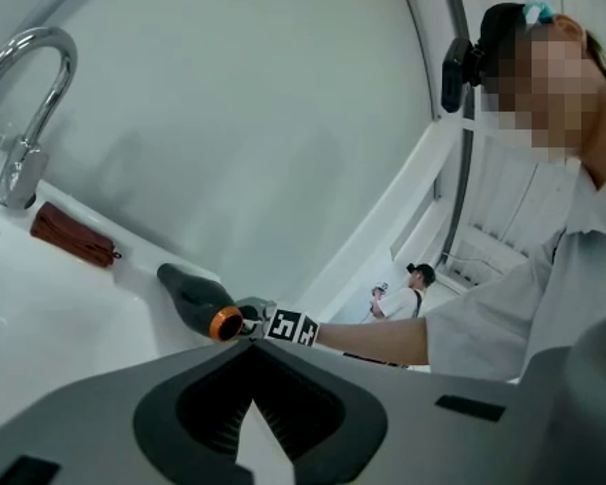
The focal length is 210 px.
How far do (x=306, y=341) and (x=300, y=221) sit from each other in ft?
2.235

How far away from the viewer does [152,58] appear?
0.315m

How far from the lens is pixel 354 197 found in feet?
3.899

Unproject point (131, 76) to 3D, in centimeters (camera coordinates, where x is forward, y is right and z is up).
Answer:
(30.3, -37.8, 40.8)

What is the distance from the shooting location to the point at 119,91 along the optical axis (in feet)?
0.983

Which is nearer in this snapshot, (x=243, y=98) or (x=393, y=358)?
(x=393, y=358)

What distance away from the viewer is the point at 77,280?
196mm

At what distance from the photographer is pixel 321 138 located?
822 millimetres

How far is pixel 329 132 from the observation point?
84.0 cm

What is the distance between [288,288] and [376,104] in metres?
1.092

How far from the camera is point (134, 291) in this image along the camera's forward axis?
0.300 m

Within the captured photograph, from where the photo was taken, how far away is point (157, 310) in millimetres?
320

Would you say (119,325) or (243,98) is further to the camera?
(243,98)

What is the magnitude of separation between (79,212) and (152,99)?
0.337 metres

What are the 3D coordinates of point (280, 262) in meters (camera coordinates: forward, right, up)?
(1.009, -0.108, -0.098)

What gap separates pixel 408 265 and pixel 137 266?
7.664 ft

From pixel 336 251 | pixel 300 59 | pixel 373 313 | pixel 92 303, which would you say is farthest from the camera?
pixel 373 313

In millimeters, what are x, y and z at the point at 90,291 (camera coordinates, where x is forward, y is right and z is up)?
(210, -320, -79)

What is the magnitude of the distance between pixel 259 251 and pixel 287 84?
64.8 cm

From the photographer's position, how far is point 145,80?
33.1 cm

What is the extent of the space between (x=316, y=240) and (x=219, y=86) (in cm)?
83.5

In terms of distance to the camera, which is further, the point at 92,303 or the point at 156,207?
the point at 156,207

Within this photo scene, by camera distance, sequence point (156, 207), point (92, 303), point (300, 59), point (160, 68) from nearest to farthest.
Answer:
point (92, 303) → point (160, 68) → point (156, 207) → point (300, 59)
